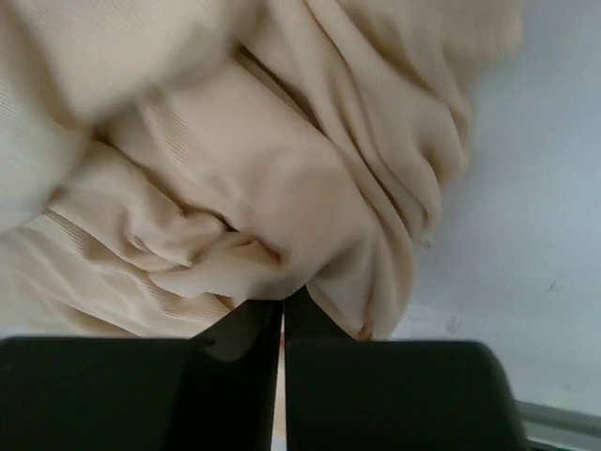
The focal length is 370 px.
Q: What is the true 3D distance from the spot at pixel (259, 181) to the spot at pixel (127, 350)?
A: approx. 0.085 metres
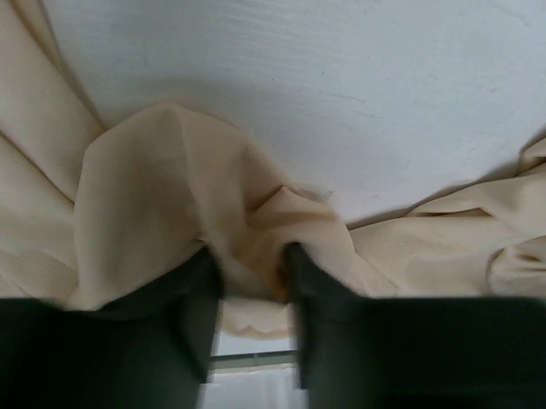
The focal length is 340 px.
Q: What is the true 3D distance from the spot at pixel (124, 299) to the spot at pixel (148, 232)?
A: approx. 0.049 metres
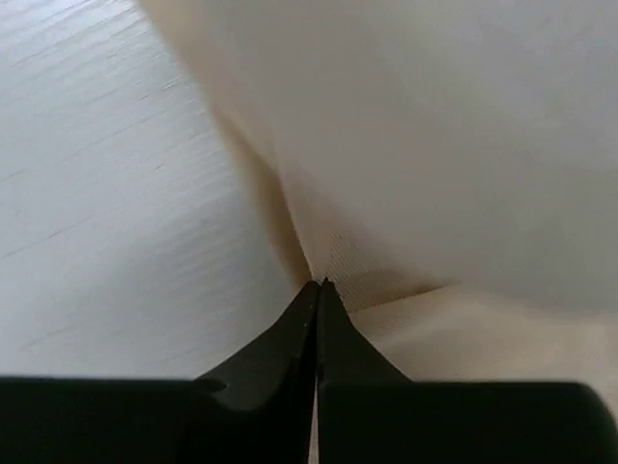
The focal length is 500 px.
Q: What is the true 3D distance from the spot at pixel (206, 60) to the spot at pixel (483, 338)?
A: approx. 0.123 metres
